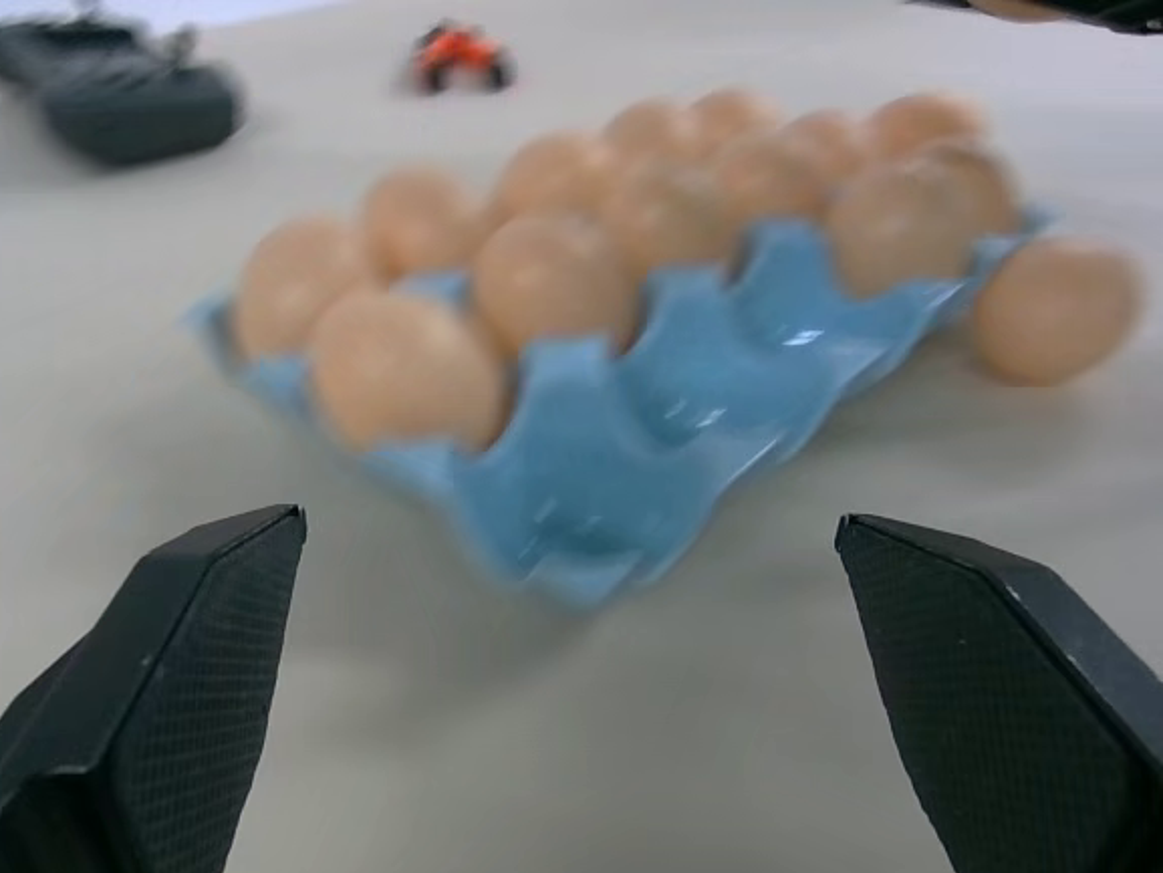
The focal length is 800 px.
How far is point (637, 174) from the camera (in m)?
0.199
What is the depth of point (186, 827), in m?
0.066
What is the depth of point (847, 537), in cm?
10.3
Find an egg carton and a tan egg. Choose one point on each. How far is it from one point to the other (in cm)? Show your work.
Egg carton: pixel (609, 468), depth ≈ 15.3 cm
Tan egg: pixel (1063, 303), depth ≈ 19.8 cm
Difference in the image plane ≈ 12.7 cm
Depth difference = 19.8 - 15.3 = 4.5 cm
Distance = √(difference in the image plane² + depth difference²) = √(12.7² + 4.5²) = 13.5 cm
